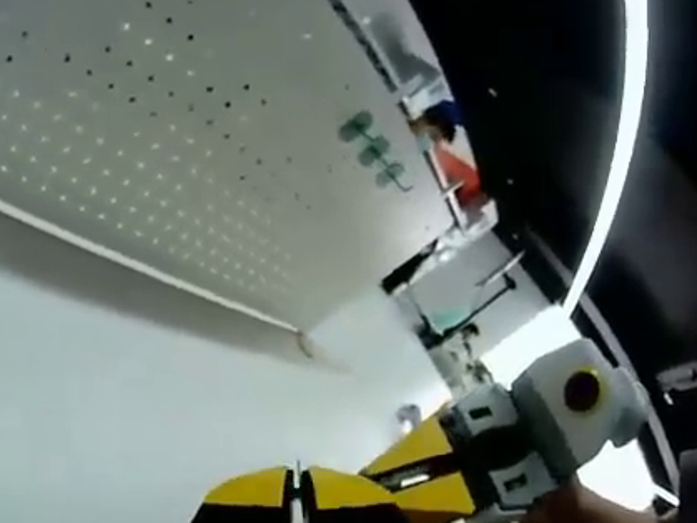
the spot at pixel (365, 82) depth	362 millimetres
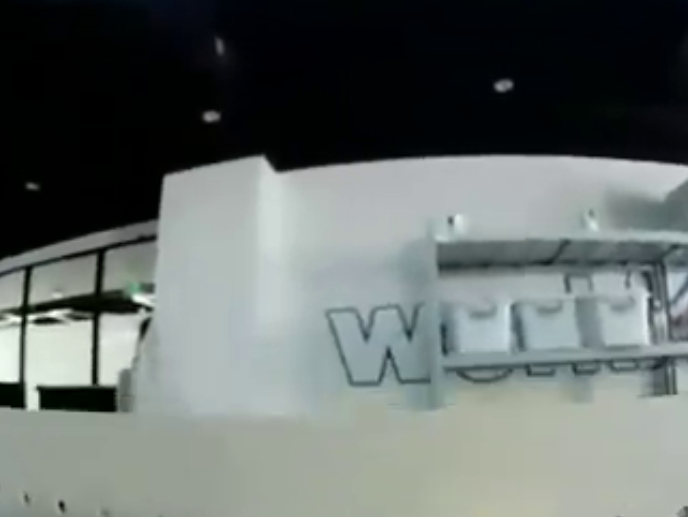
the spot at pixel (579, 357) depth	1815 millimetres
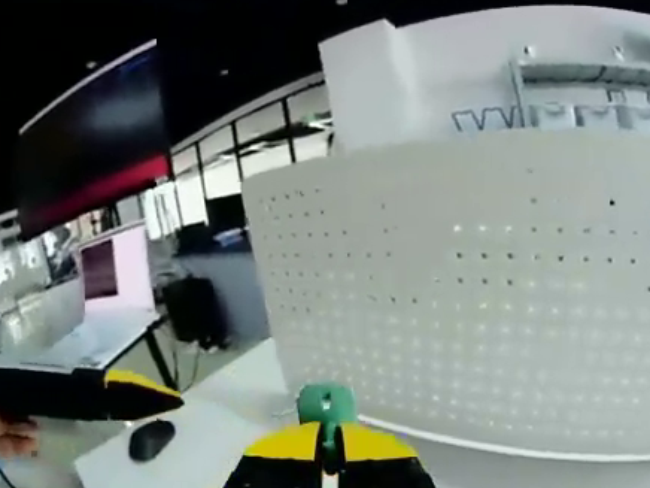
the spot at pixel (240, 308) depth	2547 millimetres
